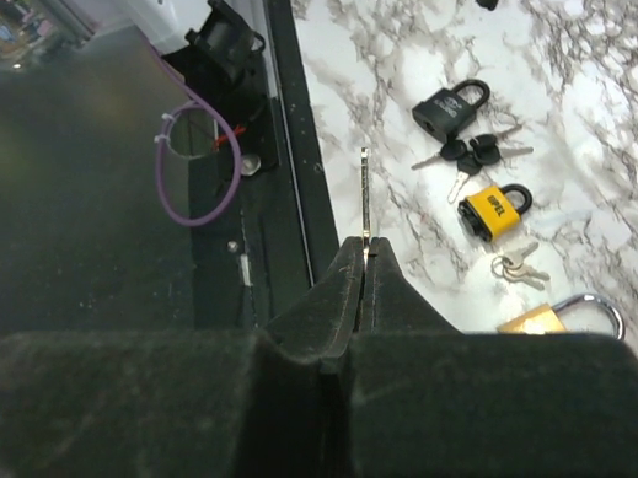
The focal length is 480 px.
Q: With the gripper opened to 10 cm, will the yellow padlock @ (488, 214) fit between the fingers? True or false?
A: True
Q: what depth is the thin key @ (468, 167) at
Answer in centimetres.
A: Approx. 51.3 cm
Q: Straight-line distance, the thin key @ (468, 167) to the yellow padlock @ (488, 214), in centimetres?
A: Approx. 7.4 cm
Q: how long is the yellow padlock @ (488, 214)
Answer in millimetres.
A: Approx. 74 mm
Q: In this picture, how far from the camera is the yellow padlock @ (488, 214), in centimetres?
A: Approx. 45.7 cm
